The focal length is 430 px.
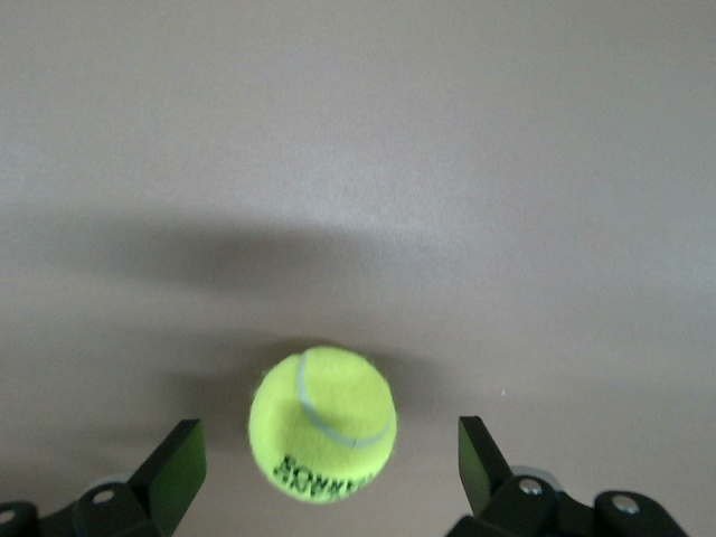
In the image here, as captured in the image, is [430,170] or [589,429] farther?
[589,429]

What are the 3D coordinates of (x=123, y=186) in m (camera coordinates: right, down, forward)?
(-0.118, -0.042, 0.214)

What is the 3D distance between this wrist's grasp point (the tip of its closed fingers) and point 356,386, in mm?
28

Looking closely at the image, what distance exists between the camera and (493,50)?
0.228 metres

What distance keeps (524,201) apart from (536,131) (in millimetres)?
39

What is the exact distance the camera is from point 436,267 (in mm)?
234

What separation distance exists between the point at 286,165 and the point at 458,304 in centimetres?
11.8

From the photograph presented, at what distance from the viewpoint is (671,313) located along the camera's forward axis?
0.823ft

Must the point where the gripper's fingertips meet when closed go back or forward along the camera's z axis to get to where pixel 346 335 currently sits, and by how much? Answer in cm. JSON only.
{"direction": "forward", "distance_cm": 6.8}

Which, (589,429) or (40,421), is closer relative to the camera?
(40,421)

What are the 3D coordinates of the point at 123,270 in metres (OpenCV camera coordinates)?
(-0.120, 0.000, 0.217)

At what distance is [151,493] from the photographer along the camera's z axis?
0.371 feet

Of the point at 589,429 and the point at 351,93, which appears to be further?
the point at 589,429

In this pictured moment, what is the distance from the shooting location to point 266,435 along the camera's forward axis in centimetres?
18.2

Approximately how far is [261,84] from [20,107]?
11.5cm

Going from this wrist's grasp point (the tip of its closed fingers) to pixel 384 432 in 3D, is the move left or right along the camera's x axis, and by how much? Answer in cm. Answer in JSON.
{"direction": "right", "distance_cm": 2.1}

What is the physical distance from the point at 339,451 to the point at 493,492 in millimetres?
80

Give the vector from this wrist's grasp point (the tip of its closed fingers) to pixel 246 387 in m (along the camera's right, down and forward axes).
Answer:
(-0.049, 0.002, 0.065)

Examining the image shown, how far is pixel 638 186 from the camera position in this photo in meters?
0.243

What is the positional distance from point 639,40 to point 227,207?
24.1cm

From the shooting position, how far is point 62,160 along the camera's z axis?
8.28 inches

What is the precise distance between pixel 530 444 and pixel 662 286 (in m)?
0.119

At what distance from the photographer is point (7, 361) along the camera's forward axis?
0.699 ft

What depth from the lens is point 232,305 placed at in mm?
224

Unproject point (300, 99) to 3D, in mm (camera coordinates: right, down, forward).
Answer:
(-31, -87, 220)
